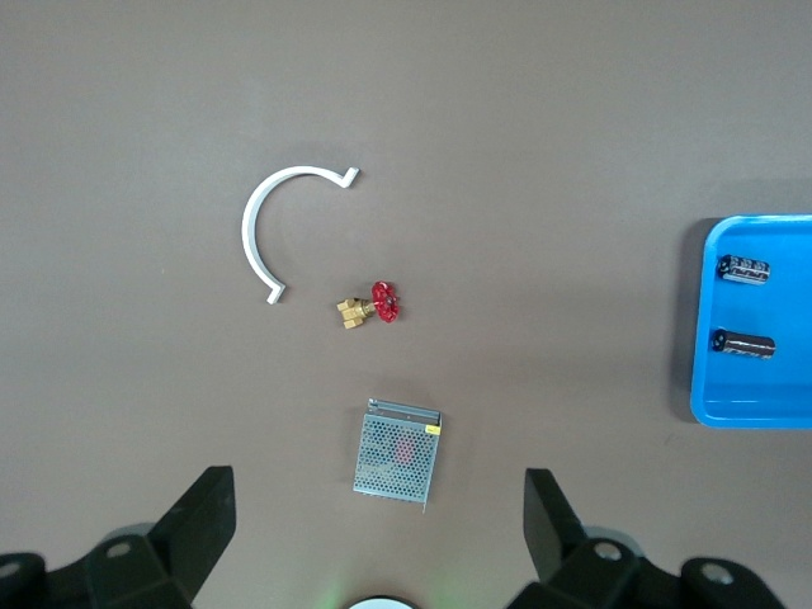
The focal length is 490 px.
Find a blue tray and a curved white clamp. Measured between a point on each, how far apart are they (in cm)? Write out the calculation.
Blue tray: pixel (737, 390), depth ≈ 63.4 cm
Curved white clamp: pixel (251, 209), depth ≈ 60.6 cm
Offset across the image ≈ 66.2 cm
Depth offset = 63.4 - 60.6 = 2.8 cm
Distance = sqrt(offset across the image^2 + depth offset^2) = sqrt(66.2^2 + 2.8^2) = 66.3 cm
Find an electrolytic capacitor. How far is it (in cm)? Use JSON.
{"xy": [726, 341], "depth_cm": 60.0}
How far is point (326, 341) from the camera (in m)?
0.65
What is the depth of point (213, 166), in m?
0.62
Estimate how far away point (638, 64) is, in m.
0.57
